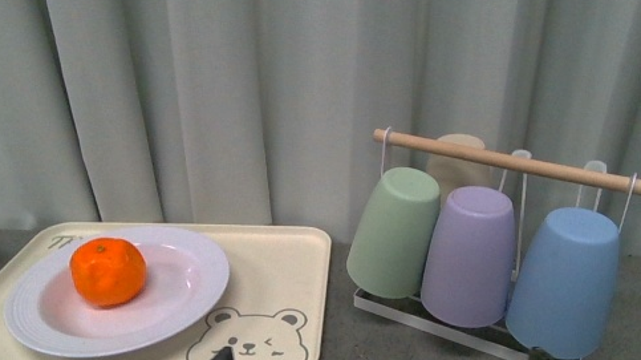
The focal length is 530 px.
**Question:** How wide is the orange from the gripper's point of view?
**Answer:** approximately 0.074 metres

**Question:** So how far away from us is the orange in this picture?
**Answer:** approximately 0.544 metres

